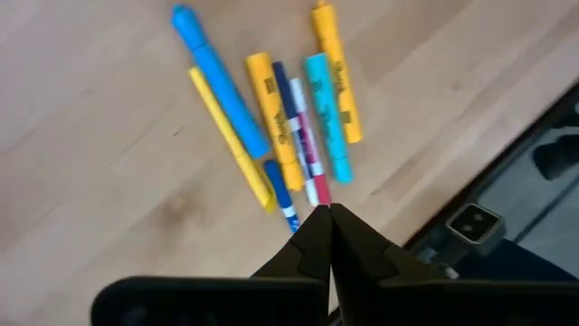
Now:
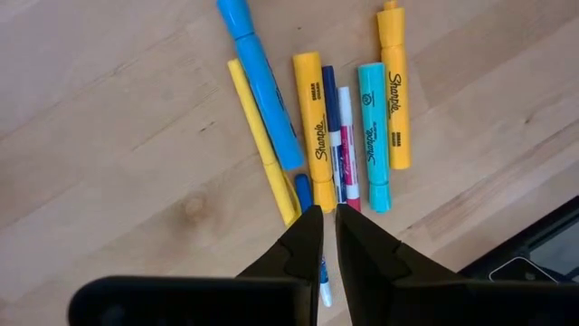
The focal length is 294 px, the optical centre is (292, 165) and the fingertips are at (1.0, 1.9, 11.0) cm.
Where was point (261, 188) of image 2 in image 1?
[236, 178]
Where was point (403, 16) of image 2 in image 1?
[334, 11]
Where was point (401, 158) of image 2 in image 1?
[354, 132]
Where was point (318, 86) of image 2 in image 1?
[272, 81]
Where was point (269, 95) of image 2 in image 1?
[229, 95]
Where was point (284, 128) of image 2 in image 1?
[247, 121]
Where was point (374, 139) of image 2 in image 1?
[328, 120]
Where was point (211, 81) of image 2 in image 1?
[175, 89]
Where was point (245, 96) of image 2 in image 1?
[208, 98]
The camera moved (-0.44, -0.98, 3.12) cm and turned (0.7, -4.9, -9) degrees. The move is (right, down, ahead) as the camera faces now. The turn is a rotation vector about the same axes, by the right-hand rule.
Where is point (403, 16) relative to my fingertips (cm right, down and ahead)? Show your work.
In image 1: (334, 11)
Lens distortion: small
Corrected for the turn = (334, 11) rotated by (-0.7, 4.9, 9) degrees = (383, 23)
Disparity in x = 383 − 403 = -20 px
Pixels from centre = 383 − 292 = 91 px
Depth = (focal length × move right − pixels from centre × move ahead) / disparity = (294 × (-0.44) − 91 × 3.12) / (-20) = (-129.36 − 283.92) / (-20) = -413.28 / (-20) = 20.7 cm
Right of the camera ≈ 7.9 cm
Down from the camera ≈ -10.7 cm
Offset = (right, down, depth) − fingertips = (7.9, -10.7, 20.7) − (1.0, 1.9, 11.0) = (6.9, -12.6, 9.7) cm
Is that point where the fingertips would close? no
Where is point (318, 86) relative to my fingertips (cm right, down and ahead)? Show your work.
In image 1: (272, 81)
Lens distortion: small
Corrected for the turn = (272, 81) rotated by (-0.7, 4.9, 9) degrees = (310, 85)
Disparity in x = 310 − 318 = -8 px, too small to triangulate
Depth by eye ≈ 19.9 cm
Right of the camera = (x − centre x) × depth / focal length = (318 − 292) × 19.9 / 294 = 1.8 cm
Down from the camera = (y − centre y) × depth / focal length = (86 − 165) × 19.9 / 294 = -5.3 cm
Offset = (right, down, depth) − fingertips = (1.8, -5.3, 19.9) − (1.0, 1.9, 11.0) = (0.8, -7.2, 8.9) cm
Is that point where the fingertips would close? no
